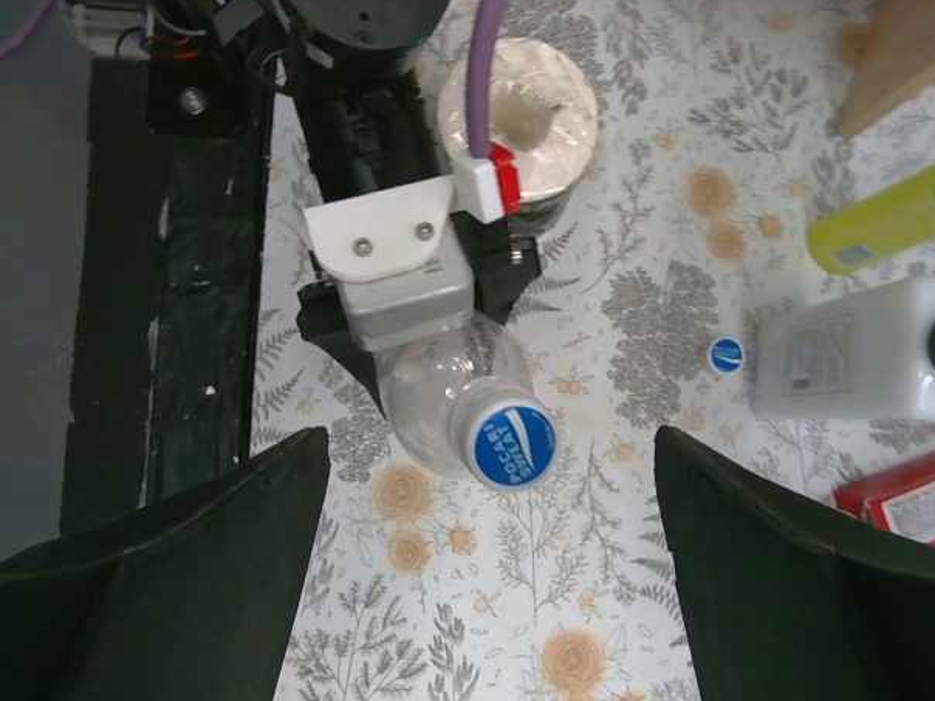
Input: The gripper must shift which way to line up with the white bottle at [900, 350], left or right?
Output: Right
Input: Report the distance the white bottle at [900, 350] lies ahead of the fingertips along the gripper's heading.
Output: About 0.123m
